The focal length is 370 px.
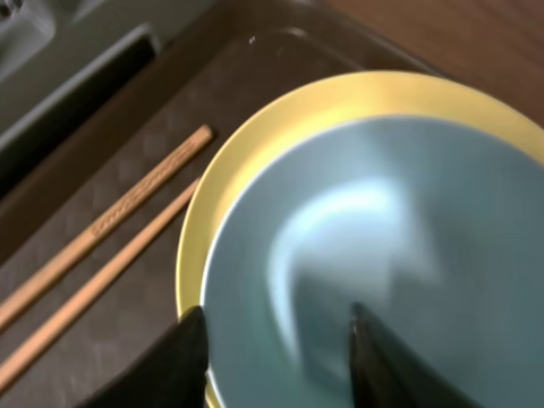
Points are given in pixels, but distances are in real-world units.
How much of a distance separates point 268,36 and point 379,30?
0.067m

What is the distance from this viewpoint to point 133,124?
0.190 meters

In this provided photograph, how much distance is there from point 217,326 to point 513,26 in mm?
241

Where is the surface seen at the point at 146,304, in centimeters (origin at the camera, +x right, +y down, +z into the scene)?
(-5.6, 4.5, 16.4)

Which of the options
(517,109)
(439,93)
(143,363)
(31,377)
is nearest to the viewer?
(143,363)

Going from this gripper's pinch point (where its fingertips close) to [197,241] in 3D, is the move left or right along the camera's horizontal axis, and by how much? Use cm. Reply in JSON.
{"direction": "left", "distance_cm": 3.1}

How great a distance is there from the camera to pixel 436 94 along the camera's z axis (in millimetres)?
177

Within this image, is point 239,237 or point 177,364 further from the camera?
point 239,237

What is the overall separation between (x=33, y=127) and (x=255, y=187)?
0.102m

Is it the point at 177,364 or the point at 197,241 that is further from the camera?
the point at 197,241

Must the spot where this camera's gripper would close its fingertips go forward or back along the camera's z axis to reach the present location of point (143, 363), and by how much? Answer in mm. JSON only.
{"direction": "back", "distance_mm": 28}

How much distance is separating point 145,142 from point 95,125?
0.025m

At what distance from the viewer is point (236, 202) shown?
0.165m

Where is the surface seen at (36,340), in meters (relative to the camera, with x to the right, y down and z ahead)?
(-0.102, 0.059, 0.158)

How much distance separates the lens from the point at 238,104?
197 millimetres

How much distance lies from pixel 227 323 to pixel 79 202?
95mm

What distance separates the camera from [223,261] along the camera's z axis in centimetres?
15.7

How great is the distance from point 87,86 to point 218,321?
0.404ft

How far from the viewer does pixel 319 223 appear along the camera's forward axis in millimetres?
168

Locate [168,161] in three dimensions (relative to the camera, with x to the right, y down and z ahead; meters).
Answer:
(-0.052, -0.021, 0.184)

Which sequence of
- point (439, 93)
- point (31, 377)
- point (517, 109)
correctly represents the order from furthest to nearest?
point (517, 109), point (439, 93), point (31, 377)

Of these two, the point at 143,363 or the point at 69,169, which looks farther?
the point at 69,169

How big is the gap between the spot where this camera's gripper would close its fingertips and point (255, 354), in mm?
59

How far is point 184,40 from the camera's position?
198mm

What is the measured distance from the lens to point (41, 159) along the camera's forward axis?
0.174 meters

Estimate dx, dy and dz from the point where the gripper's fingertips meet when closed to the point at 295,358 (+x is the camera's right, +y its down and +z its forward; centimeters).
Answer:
(1.0, 3.0, 5.8)

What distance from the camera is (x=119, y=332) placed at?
16.0cm
